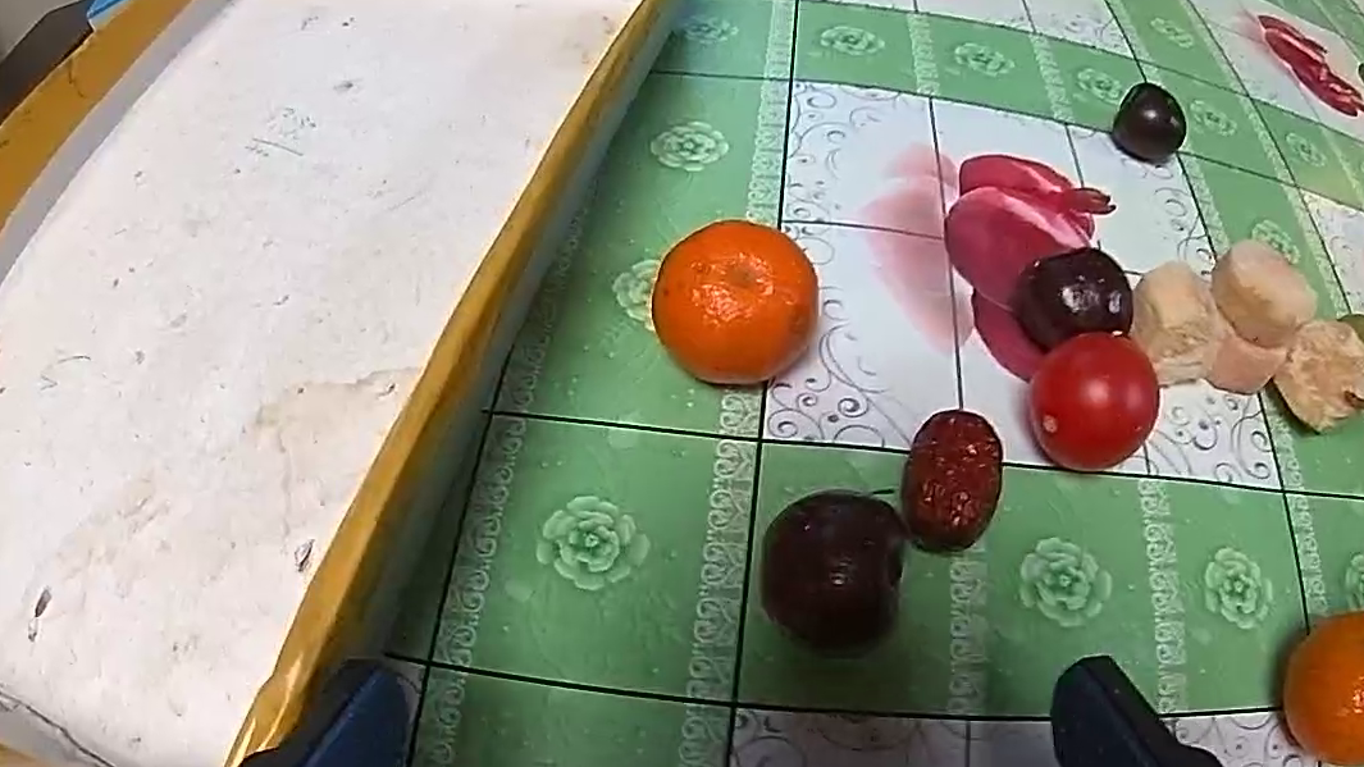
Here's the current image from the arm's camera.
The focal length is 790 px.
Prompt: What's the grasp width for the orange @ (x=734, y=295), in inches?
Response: Around 1.4 inches

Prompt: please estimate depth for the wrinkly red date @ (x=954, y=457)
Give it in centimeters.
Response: Around 15.3 centimeters

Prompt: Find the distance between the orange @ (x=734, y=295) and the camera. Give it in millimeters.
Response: Around 158 millimeters

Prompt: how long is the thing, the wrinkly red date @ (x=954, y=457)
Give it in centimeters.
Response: Around 2.9 centimeters

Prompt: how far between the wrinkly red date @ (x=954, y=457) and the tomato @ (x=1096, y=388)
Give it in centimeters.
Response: Around 3.6 centimeters

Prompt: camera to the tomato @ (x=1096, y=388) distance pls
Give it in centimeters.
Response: Around 15.4 centimeters

